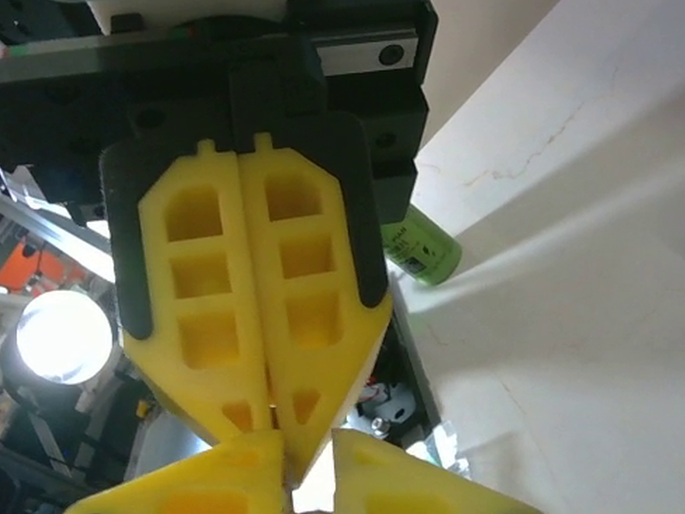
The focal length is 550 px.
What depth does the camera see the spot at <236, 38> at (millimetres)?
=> It's roughly 121mm from the lens.
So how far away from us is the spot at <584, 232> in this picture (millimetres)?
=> The camera is 395mm from the spot at <584, 232>.
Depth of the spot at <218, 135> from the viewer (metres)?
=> Approximately 0.11m.
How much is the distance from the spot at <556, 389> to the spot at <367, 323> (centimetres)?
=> 27cm
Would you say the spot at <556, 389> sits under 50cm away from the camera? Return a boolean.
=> True
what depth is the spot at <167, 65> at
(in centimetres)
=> It's about 11cm away.
